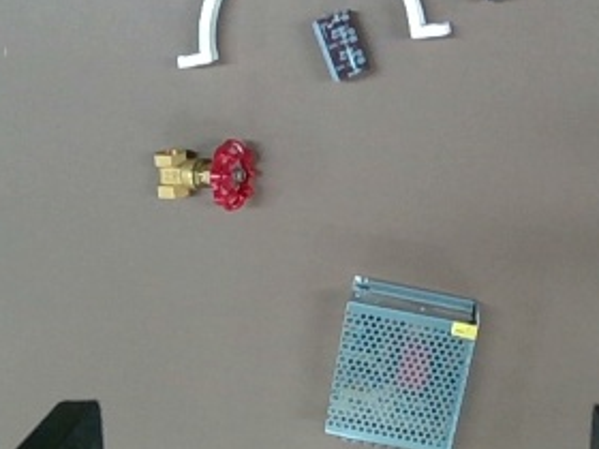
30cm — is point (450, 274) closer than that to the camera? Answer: no
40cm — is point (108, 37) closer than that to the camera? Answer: no
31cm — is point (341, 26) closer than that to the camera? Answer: no
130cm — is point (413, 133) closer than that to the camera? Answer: yes
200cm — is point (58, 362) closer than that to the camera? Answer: yes
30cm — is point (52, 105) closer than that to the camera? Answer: no
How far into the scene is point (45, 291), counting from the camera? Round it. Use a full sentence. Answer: In this image, the depth of point (45, 291) is roughly 71cm.
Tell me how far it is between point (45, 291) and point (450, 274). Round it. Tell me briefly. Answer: Straight-line distance, point (45, 291) to point (450, 274): 33cm.
